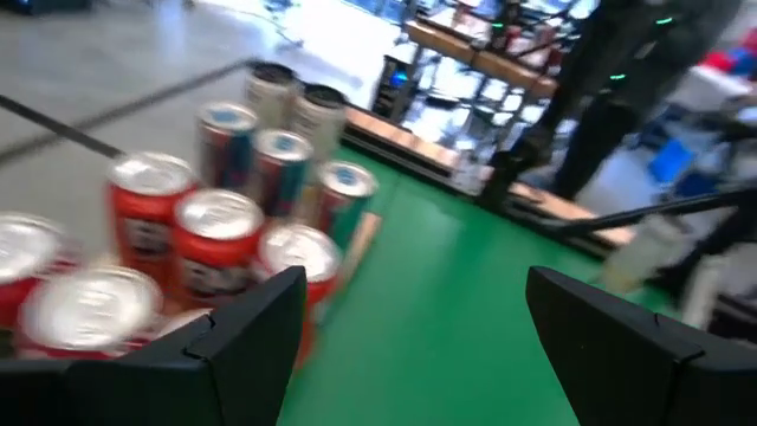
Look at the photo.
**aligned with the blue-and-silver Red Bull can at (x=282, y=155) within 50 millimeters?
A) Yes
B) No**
B)

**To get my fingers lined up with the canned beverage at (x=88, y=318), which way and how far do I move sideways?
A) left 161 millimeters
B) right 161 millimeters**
A)

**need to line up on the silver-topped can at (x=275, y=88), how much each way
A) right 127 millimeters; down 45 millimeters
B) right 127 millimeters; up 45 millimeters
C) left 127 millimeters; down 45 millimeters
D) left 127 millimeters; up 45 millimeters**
D)

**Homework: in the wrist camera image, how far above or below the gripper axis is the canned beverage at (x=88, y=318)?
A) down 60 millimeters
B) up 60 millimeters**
A)

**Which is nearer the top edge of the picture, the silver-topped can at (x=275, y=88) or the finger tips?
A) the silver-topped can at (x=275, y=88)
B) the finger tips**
A)

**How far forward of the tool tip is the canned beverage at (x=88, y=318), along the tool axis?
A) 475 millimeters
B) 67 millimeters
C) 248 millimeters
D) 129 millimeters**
B)

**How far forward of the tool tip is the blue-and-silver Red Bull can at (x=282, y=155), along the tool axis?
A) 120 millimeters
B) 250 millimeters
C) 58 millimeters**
B)

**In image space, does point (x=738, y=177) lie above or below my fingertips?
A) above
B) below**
A)

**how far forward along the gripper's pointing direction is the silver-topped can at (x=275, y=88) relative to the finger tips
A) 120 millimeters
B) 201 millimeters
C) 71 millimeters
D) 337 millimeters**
D)

